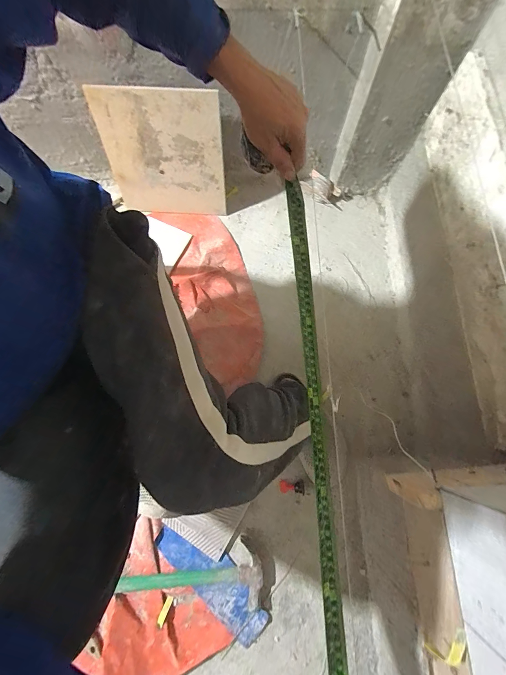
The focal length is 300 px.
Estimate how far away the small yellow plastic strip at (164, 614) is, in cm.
62.4
